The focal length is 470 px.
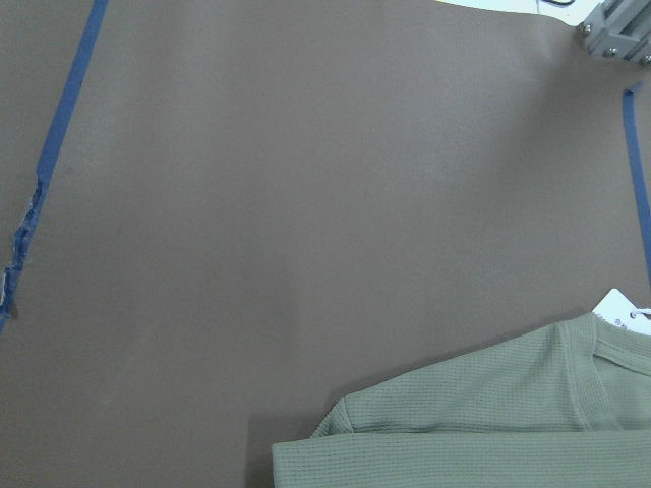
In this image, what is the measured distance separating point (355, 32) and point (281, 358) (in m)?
0.24

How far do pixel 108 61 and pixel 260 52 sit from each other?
101 mm

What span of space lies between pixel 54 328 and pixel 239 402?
10.6 cm

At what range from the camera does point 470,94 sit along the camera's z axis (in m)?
0.35

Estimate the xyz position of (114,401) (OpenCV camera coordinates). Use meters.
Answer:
(-0.109, 0.080, 0.243)

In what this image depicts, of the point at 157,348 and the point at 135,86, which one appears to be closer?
the point at 157,348

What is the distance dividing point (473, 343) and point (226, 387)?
0.476 feet

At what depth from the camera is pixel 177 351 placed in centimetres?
25.6

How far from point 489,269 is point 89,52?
29.7 centimetres

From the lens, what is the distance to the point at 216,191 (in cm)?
29.1

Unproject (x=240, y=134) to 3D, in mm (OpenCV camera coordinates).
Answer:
(-55, -73, 307)

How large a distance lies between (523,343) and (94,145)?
28.6 centimetres

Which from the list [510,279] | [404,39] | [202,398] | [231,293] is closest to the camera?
[202,398]

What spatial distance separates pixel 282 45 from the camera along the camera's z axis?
0.34 metres

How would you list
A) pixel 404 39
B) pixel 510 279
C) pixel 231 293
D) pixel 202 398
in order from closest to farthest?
pixel 202 398
pixel 231 293
pixel 510 279
pixel 404 39

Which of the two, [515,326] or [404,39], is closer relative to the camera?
[515,326]

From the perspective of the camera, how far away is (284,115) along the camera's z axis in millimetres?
317

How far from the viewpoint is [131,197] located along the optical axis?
282 millimetres

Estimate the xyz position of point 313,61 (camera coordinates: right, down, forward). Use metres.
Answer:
(-0.009, -0.132, 0.336)

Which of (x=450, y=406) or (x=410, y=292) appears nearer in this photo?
(x=450, y=406)

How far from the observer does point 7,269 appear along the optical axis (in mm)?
258

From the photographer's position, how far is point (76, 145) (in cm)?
28.8

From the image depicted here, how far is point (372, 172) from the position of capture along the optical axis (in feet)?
1.02
